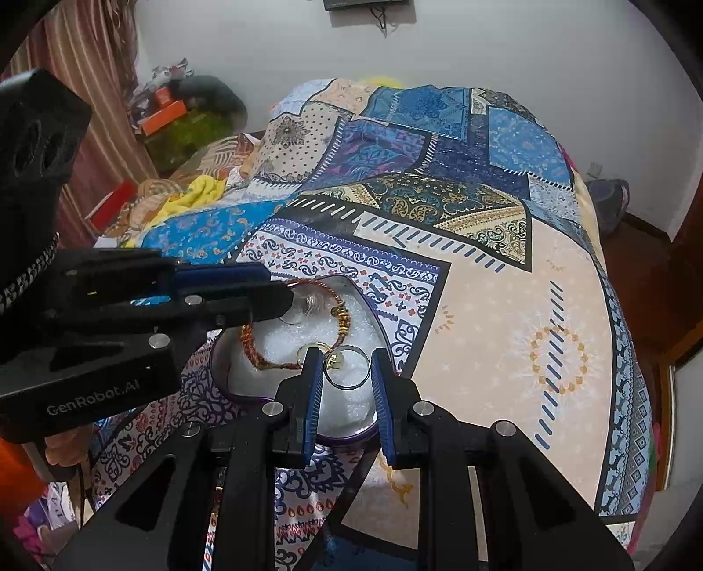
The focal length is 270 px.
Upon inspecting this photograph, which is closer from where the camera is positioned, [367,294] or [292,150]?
[367,294]

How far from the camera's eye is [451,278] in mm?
196

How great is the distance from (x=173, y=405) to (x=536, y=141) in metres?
0.747

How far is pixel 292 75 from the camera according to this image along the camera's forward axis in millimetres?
1150

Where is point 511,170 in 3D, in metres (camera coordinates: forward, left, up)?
(0.421, -0.334, 0.237)

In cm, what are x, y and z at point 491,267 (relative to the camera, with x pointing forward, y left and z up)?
(20.1, -12.4, 1.9)

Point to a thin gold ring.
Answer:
[307,348]

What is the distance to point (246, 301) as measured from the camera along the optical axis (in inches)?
4.34

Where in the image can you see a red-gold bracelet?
(259, 351)

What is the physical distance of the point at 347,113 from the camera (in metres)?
0.538

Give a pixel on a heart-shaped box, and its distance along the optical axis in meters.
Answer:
[219, 351], 0.139 meters

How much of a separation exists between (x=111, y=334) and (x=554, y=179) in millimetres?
640

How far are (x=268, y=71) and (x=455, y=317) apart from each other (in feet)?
5.527

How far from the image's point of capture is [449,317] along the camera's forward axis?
0.588ft

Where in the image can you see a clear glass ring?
(307, 302)

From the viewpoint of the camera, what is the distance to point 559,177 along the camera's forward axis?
0.382 m

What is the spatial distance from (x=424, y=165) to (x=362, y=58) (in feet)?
3.581

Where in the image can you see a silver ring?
[346,387]

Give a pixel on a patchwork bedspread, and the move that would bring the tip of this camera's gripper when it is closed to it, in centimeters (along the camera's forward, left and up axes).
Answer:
[505,307], offset (4.9, -12.2, 2.4)

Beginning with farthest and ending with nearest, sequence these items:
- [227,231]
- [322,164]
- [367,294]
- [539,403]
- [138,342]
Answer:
[322,164]
[227,231]
[367,294]
[539,403]
[138,342]

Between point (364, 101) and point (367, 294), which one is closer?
point (367, 294)

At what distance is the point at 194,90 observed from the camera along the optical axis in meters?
1.079

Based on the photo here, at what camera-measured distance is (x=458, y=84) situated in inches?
36.92
